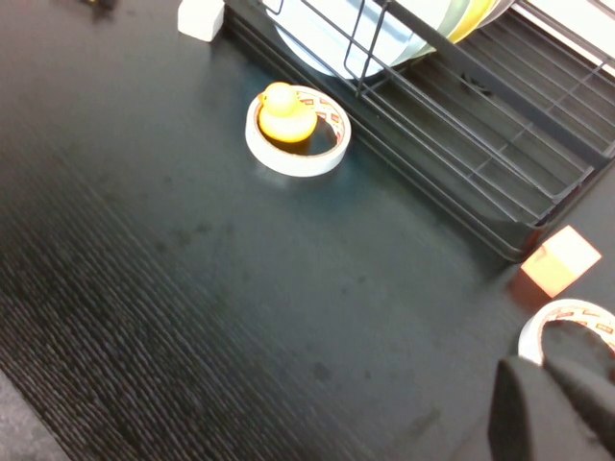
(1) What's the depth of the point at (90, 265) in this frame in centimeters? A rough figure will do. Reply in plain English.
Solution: The camera sees the point at (90, 265) at a depth of 42 centimeters.
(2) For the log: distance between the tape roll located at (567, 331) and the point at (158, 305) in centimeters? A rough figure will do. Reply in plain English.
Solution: Straight-line distance, the tape roll located at (567, 331) to the point at (158, 305): 32 centimeters.
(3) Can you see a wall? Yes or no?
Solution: No.
